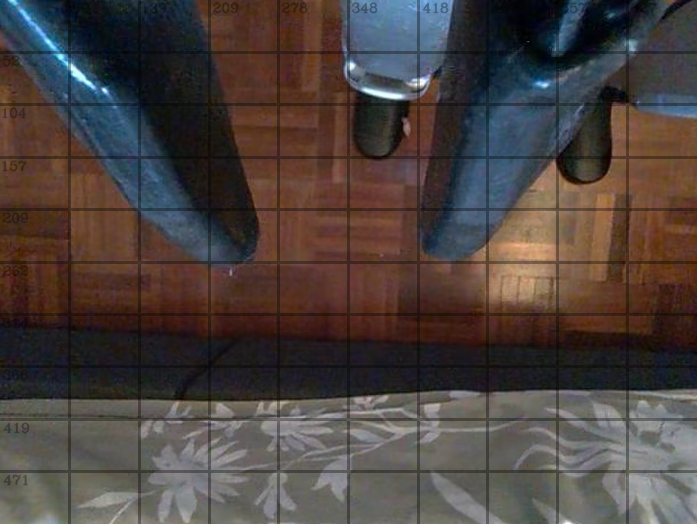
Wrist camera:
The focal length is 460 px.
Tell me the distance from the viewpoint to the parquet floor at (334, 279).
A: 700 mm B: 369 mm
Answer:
A
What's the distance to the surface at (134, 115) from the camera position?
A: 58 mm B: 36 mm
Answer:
A
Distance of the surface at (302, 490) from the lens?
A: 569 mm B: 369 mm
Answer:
B
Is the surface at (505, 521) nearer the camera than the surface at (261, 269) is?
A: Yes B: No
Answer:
A
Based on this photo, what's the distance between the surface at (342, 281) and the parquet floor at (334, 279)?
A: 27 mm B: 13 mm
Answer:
B
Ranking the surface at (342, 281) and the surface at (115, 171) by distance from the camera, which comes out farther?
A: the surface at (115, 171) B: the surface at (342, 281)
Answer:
B
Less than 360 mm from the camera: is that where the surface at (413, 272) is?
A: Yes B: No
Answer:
B
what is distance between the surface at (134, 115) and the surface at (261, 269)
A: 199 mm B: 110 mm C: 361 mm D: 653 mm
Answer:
D
